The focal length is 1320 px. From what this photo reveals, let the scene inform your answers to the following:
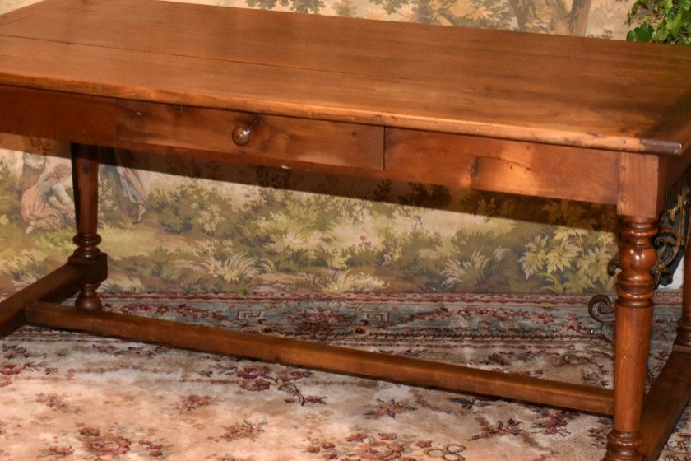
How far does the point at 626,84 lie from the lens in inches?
125

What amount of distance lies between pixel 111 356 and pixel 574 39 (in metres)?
1.65

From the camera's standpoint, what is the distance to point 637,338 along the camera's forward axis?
296 centimetres

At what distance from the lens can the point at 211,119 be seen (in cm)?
311

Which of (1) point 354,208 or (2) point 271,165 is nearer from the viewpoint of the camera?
(2) point 271,165

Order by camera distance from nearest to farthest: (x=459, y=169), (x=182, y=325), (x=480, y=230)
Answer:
(x=459, y=169), (x=182, y=325), (x=480, y=230)

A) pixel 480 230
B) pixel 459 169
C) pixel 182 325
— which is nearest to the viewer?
pixel 459 169

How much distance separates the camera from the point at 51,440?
3.45 meters

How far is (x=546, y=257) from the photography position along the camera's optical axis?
4.49 metres

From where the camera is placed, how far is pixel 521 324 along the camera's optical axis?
14.0 feet

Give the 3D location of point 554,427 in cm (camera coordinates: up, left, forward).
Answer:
(-53, -57, 357)

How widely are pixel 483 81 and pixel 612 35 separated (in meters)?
1.29

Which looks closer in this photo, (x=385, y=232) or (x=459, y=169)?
(x=459, y=169)

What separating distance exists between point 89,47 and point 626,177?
1.48 meters

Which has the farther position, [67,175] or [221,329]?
[67,175]

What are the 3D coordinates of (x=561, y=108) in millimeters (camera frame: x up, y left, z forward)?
(272, -481, 2957)

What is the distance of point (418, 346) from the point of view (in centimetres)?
412

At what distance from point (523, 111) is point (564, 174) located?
18 centimetres

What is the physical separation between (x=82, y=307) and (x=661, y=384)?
5.94ft

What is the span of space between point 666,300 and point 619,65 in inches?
52.0

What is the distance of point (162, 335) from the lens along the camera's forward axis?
12.4ft

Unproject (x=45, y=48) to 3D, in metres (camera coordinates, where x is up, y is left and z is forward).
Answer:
(0.47, 0.78, 3.44)

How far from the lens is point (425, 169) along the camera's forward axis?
2.98 m
